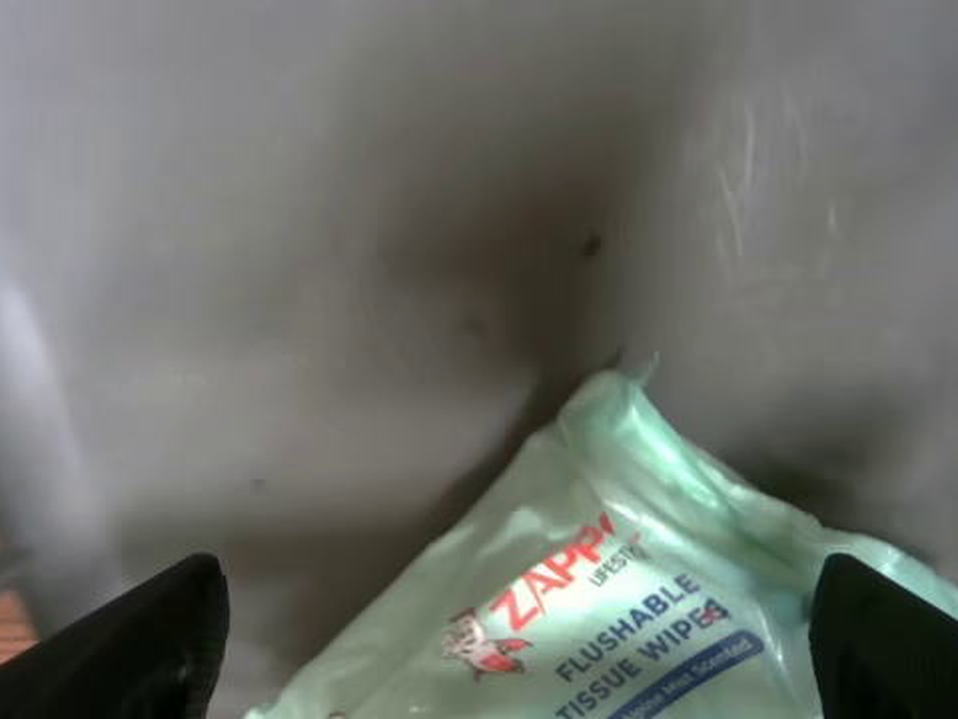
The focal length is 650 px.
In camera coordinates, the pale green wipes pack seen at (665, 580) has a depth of 0.10 m.
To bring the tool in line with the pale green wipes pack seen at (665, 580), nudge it right.
